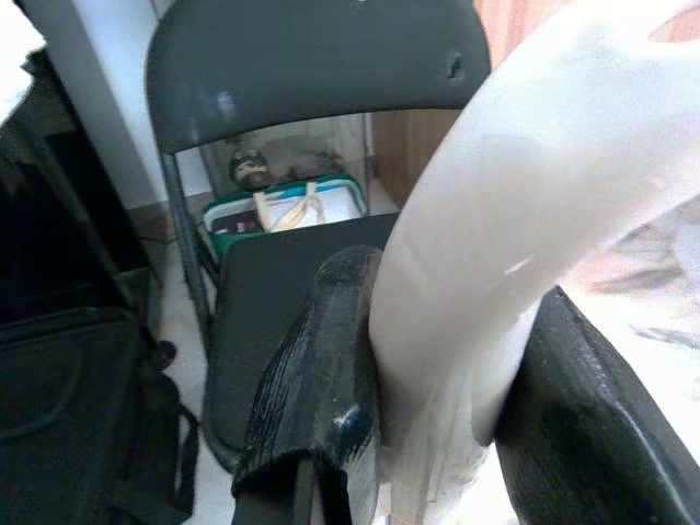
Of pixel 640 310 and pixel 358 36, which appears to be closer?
pixel 358 36

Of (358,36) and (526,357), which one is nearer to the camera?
(526,357)

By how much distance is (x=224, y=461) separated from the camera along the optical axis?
0.44m

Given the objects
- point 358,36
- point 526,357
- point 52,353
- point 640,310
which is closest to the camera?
point 526,357

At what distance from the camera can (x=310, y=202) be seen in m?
1.09

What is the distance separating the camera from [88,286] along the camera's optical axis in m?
0.89

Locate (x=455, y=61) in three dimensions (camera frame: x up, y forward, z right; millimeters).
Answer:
(259, 567, 136)

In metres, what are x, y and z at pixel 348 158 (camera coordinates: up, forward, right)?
(0.303, 1.285, -0.003)

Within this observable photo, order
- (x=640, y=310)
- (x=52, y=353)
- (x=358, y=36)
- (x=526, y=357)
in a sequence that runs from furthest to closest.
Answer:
1. (x=640, y=310)
2. (x=52, y=353)
3. (x=358, y=36)
4. (x=526, y=357)

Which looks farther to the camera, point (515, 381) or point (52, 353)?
point (52, 353)

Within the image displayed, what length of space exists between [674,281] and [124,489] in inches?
48.46

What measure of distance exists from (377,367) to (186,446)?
36.46 inches

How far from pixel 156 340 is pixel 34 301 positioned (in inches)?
11.27

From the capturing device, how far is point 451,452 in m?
0.07

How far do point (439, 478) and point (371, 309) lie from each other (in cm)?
3.4

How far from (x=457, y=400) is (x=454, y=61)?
58.9 centimetres

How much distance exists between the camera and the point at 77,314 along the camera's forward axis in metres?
0.83

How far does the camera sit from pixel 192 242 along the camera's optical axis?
57.5 cm

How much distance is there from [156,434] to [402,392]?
33.95 inches

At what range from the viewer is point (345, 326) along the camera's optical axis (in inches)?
2.40

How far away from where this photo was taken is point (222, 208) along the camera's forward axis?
1.11 metres

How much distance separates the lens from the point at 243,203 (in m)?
1.11

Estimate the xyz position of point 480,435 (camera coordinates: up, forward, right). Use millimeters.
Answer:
(-27, 69, 20)
